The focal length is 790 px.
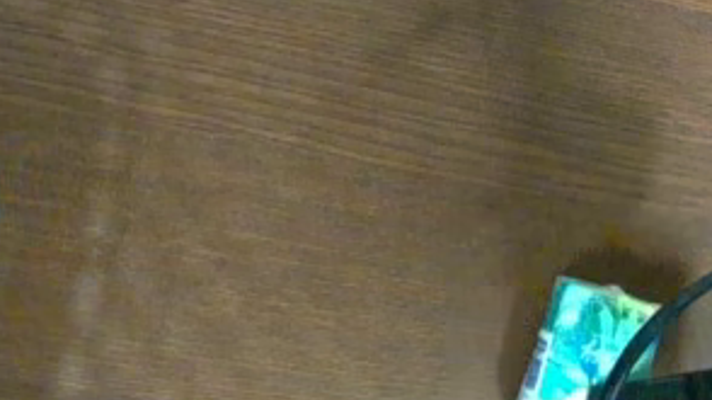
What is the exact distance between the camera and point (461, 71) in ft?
1.280

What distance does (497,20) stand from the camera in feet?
1.281

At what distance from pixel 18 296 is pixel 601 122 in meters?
0.295

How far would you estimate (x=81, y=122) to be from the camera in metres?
0.394

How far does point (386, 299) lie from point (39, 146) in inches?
7.05

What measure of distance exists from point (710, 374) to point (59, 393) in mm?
298

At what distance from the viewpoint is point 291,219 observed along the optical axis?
38.9 centimetres

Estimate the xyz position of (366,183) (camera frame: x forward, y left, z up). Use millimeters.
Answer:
(389, -6, 8)

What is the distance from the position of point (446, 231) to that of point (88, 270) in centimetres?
17.3

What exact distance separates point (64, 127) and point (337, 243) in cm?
14.0

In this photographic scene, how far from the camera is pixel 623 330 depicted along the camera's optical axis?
0.356 meters

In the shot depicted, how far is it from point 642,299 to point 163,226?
0.786 feet

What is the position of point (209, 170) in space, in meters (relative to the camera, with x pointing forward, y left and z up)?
(0.391, 0.069, 0.013)

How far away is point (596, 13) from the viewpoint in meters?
0.389

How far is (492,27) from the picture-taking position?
15.37 inches

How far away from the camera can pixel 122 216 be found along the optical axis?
0.392 metres

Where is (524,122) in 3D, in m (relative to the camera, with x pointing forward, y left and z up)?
(0.388, -0.084, 0.038)

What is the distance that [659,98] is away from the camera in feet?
1.269
